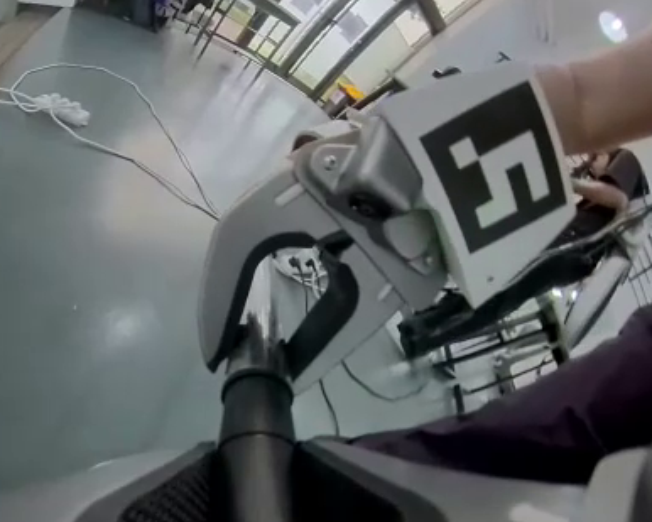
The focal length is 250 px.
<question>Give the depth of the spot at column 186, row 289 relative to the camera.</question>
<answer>About 55.3 centimeters.</answer>
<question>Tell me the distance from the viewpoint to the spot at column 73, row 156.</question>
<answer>About 49.2 centimeters.</answer>
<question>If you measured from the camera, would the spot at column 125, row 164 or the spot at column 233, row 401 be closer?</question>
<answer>The spot at column 233, row 401.</answer>
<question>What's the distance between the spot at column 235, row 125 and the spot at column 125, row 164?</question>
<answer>About 93.1 centimeters.</answer>
